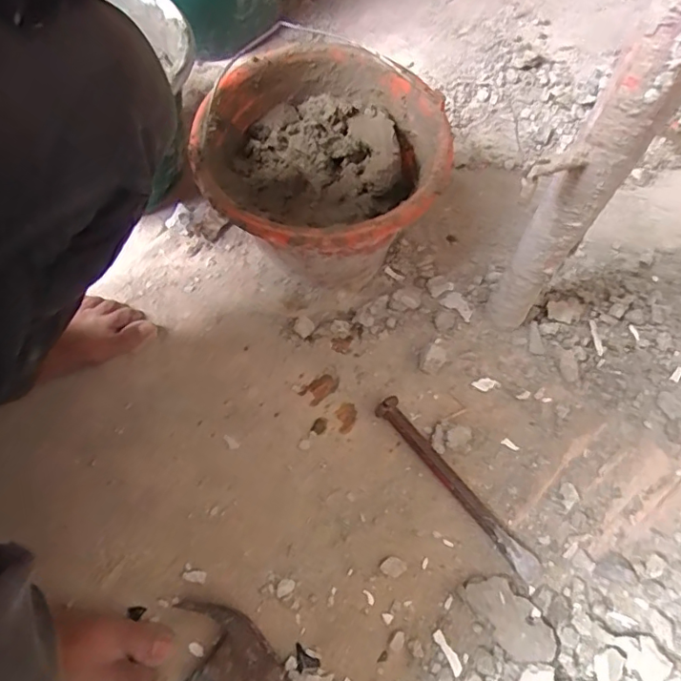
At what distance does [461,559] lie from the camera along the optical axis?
18.92 inches

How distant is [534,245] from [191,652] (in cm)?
45.1

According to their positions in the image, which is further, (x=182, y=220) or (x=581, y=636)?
(x=182, y=220)

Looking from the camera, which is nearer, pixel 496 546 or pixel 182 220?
pixel 496 546

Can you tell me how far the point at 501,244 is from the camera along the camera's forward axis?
2.069ft

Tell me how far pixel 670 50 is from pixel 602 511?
38.7 cm

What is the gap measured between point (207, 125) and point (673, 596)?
23.16 inches

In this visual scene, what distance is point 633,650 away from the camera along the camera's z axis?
433 mm

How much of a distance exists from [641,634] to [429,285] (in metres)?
0.377

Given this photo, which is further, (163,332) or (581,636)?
(163,332)

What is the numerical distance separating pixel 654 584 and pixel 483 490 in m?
0.160

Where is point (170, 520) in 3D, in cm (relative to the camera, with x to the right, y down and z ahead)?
(-16.1, 17.0, 50.4)

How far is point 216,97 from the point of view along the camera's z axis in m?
0.523

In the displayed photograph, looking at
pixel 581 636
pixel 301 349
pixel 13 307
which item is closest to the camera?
pixel 13 307

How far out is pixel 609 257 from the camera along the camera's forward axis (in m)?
0.619

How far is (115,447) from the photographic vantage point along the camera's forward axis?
53.4cm

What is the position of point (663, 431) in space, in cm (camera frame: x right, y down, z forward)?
(31.9, 9.0, 52.7)

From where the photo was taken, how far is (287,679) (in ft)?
1.401

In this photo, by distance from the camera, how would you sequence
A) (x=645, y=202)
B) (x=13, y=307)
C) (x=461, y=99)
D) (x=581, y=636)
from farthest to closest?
(x=461, y=99) → (x=645, y=202) → (x=581, y=636) → (x=13, y=307)

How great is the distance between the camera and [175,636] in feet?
1.491

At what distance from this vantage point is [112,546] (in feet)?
1.611

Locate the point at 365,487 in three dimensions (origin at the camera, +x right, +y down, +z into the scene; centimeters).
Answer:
(2.4, 14.2, 51.3)
